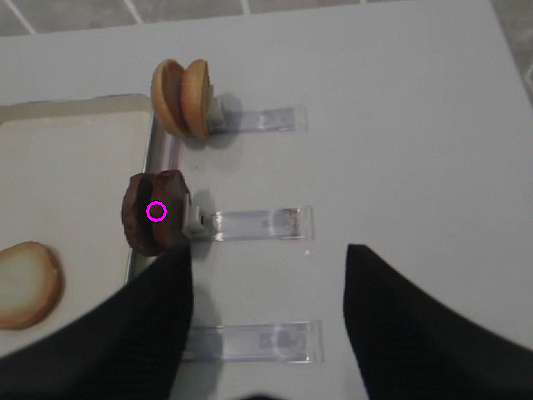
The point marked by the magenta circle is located 0.292m from the end effector's fingertips.
